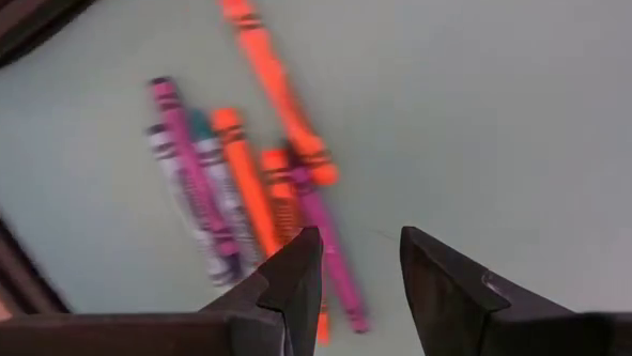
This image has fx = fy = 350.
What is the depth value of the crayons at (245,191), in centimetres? 13.3 cm
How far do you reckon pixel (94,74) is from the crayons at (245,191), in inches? 2.9 in
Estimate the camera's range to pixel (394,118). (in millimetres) 135 mm
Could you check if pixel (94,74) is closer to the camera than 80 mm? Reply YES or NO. NO
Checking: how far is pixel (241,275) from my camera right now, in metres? 0.138 m
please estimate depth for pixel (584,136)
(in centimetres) 13.0 cm
